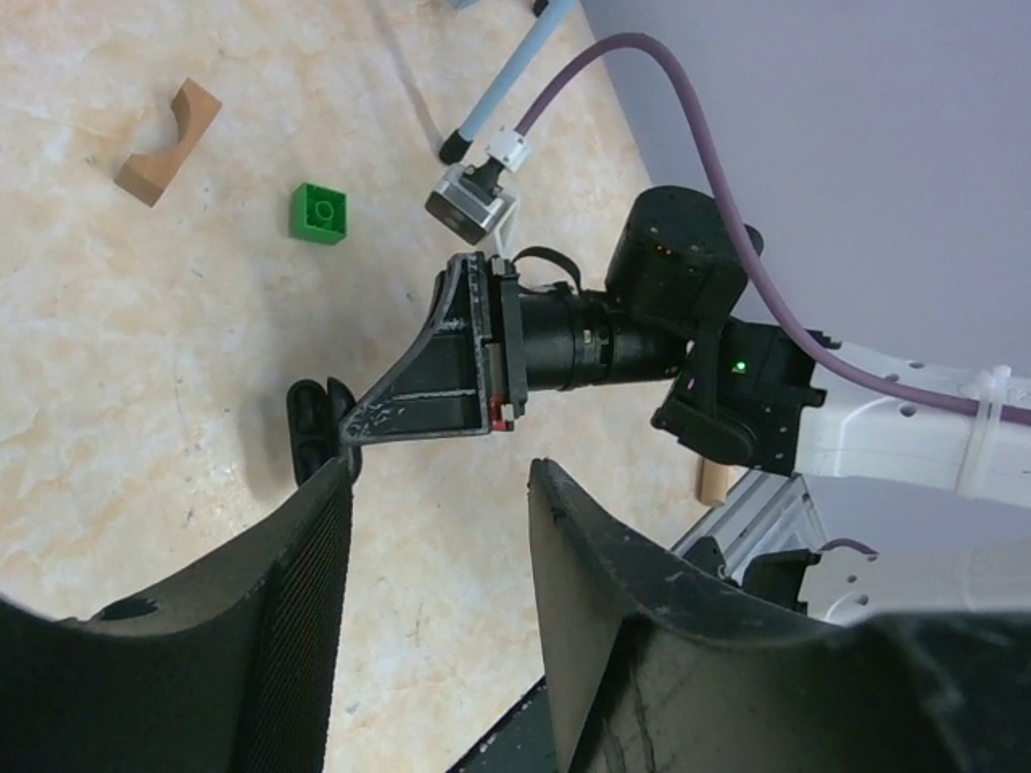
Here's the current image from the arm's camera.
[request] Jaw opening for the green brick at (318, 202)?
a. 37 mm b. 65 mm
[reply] a.
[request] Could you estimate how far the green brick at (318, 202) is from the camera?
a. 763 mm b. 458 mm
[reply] b.
